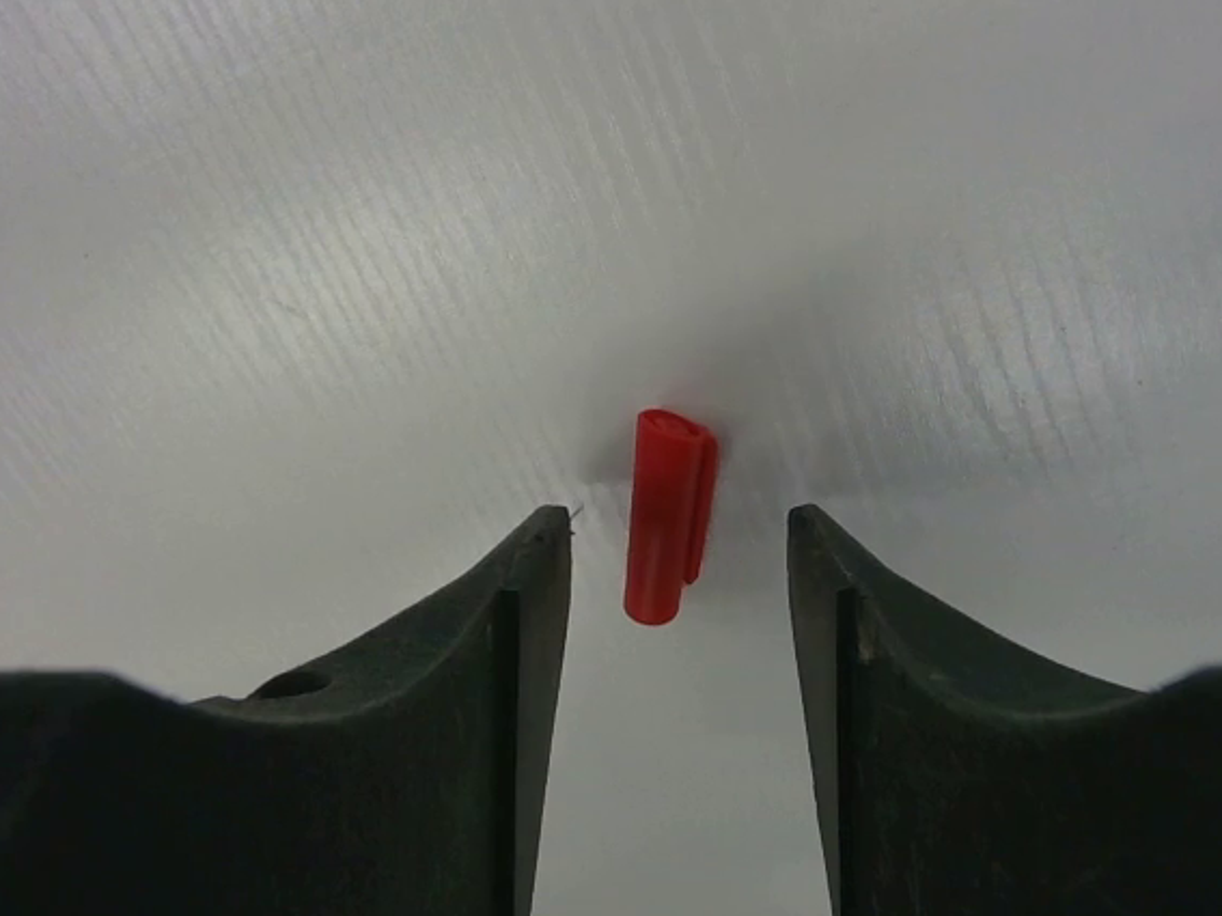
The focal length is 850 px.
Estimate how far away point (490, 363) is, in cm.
15.1
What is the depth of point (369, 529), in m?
0.17
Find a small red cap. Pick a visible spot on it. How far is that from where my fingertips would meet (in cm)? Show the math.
Where the fingertips would meet: at (678, 523), depth ≈ 15.0 cm
Small red cap: at (677, 449), depth ≈ 14.7 cm
Forward = object depth - fingertip depth = 14.7 - 15.0 = -0.3 cm
Right of the fingertips ≈ 0.0 cm
Down from the fingertips ≈ -1.3 cm
Straight-line distance = √(forward² + right² + down²) = √((-0.3)² + 0.0² + (-1.3)²) = 1.3 cm
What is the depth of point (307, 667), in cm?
8.1
